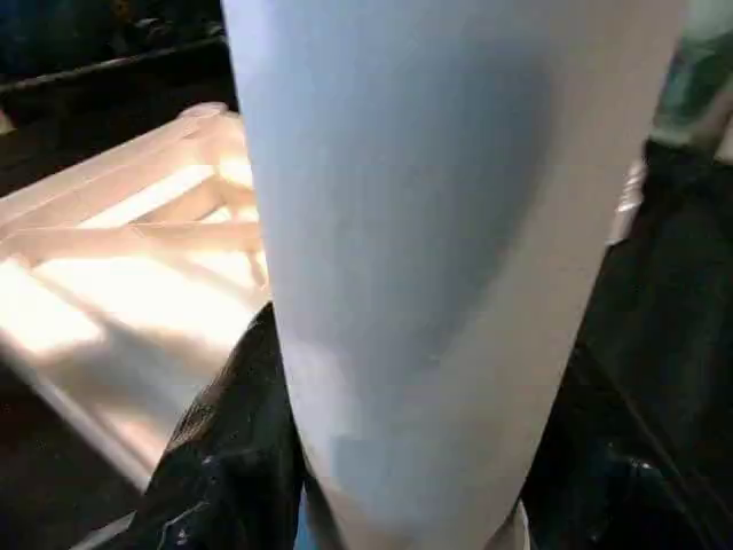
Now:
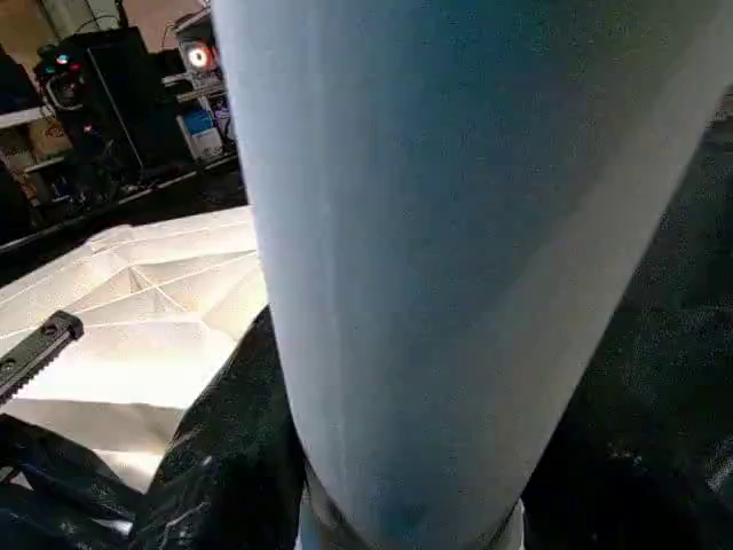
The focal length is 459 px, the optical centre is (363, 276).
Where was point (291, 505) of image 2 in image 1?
on the gripper
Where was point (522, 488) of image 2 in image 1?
on the gripper
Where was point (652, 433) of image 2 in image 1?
on the gripper
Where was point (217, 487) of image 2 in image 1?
on the gripper
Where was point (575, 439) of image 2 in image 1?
on the gripper
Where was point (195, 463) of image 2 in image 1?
on the gripper
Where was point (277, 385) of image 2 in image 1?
on the gripper
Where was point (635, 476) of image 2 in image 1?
on the gripper
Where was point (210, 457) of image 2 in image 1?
on the gripper
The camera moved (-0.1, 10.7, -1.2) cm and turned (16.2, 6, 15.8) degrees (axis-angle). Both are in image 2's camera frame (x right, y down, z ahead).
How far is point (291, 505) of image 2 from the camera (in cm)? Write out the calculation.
Match in image 1: it moves with the camera, so can't triangulate
Depth by eye ~ 7.5 cm
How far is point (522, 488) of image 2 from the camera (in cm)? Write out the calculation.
Match in image 1: it moves with the camera, so can't triangulate
Depth by eye ~ 7.8 cm
